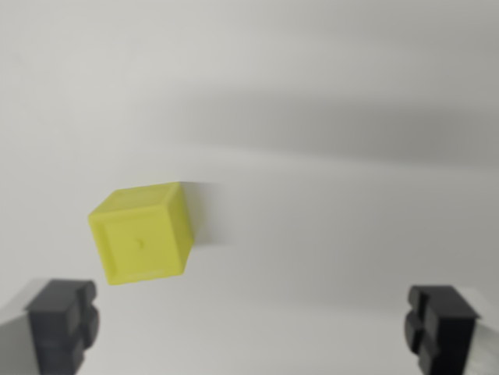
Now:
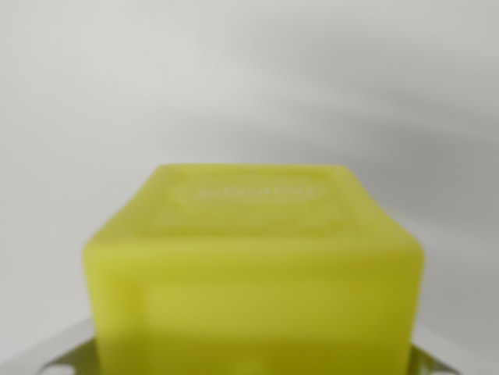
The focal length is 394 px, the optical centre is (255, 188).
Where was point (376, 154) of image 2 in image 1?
[291, 219]
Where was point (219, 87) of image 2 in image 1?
[100, 178]
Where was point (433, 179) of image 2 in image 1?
[360, 235]
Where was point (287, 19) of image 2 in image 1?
[156, 95]
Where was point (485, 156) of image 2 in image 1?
[412, 202]
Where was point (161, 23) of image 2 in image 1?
[18, 123]
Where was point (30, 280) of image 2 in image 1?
out of view
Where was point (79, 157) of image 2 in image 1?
out of view
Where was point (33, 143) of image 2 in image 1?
out of view
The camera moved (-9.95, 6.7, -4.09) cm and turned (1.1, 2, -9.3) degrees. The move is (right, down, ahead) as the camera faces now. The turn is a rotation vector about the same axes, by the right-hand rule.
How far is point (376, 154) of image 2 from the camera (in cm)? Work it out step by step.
Same point in image 1: (291, 219)
Lens distortion: small
Without the rotation = (291, 219) rotated by (-1.1, -2, 9.3) degrees = (271, 231)
Parallax in x = 271 - 376 = -105 px
Pixels from centre = 271 - 255 = 16 px
Depth = (focal length · move right - pixels from centre · move ahead) / parallax = (394 · (-9.95) - 16 · (-4.09)) / (-105) = (-3920.3 - (-65.44)) / (-105) = -3854.86 / (-105) = 36.7 cm
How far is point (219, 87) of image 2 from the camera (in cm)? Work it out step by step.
Same point in image 1: (100, 178)
Lens distortion: small
Without the rotation = (100, 178) rotated by (-1.1, -2, 9.3) degrees = (87, 159)
Parallax in x = 87 - 219 = -132 px
Pixels from centre = 87 - 255 = -168 px
Depth = (focal length · move right - pixels from centre · move ahead) / parallax = (394 · (-9.95) - (-168) · (-4.09)) / (-132) = (-3920.3 - 687.12) / (-132) = -4607.42 / (-132) = 34.9 cm
